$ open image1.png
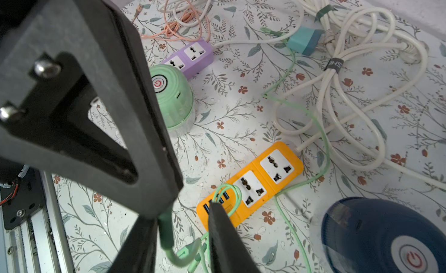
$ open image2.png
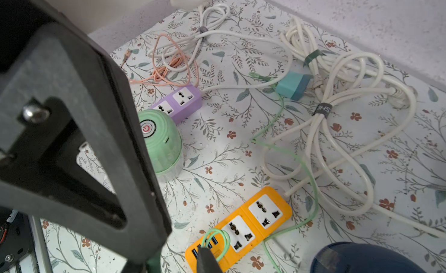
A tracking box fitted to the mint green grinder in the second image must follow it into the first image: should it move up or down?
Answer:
Up.
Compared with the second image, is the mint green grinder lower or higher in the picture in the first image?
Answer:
Higher.
